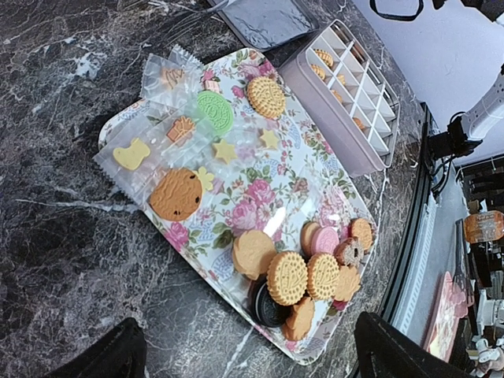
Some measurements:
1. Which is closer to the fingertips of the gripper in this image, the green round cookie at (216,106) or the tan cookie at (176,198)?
tan cookie
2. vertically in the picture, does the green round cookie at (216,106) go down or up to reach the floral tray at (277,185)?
down
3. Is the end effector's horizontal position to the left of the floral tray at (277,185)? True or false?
true
